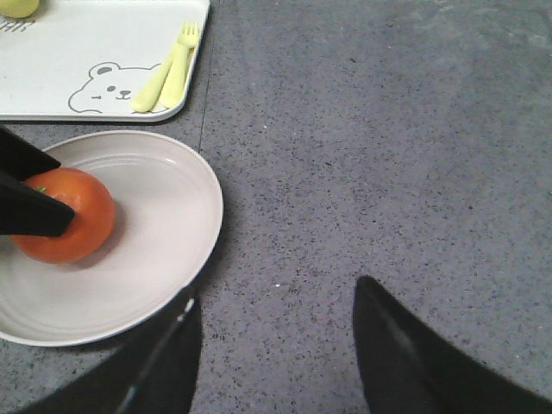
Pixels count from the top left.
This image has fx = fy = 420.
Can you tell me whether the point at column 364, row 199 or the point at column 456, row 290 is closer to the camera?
the point at column 456, row 290
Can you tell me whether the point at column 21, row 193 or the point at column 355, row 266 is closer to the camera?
the point at column 21, row 193
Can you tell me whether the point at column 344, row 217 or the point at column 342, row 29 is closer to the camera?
the point at column 344, row 217
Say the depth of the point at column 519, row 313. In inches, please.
~11.7 inches
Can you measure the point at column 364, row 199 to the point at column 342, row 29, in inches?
~11.1 inches
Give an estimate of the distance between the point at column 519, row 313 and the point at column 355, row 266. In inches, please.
~4.5 inches
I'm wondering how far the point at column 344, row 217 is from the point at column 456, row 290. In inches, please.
~3.9 inches
